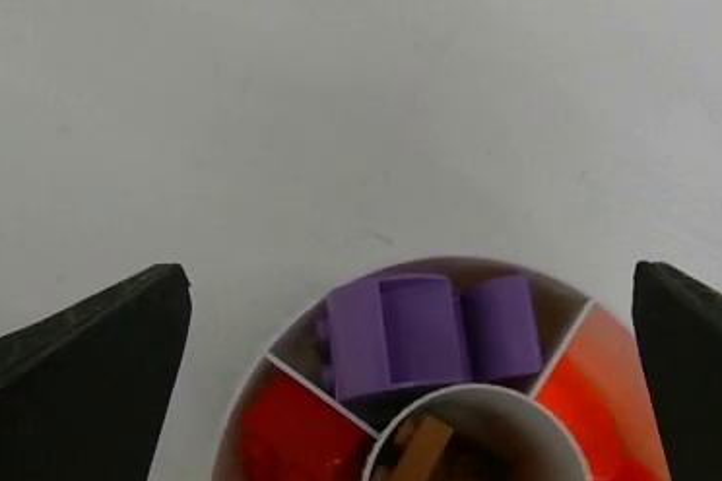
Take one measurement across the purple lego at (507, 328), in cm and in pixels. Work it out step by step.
Real size ≈ 2.0 cm
Edge pixels: (469, 334), (534, 324)
Size in the image = √((534 − 469)² + (334 − 324)²) = 66 px
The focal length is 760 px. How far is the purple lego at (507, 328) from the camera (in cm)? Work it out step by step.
Distance = focal length × real size ÷ size in the image = 760 × 2.0 ÷ 66 = 23.0 cm
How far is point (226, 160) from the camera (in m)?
0.34
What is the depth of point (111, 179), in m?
0.33
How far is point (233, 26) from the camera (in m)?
0.36
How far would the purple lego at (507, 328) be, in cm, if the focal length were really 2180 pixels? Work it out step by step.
Distance = focal length × real size ÷ size in the image = 2180 × 2.0 ÷ 66 = 66.1 cm
